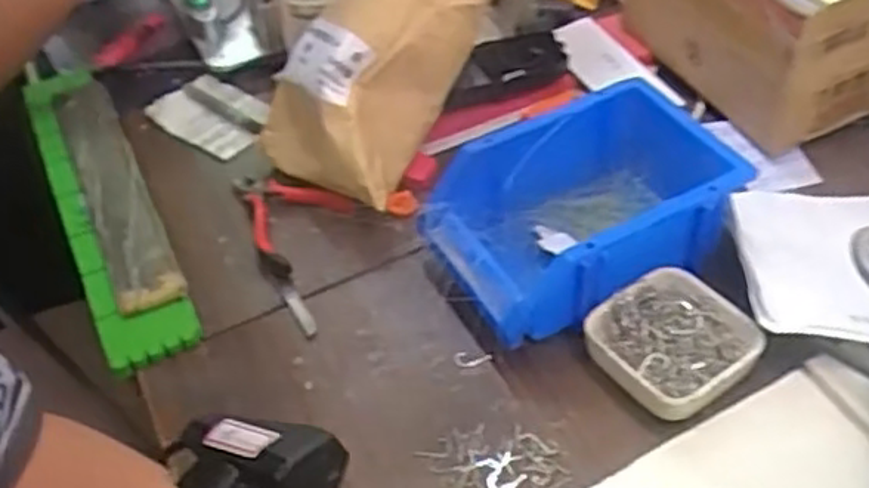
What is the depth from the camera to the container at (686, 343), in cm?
54.5
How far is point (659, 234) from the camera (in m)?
0.559
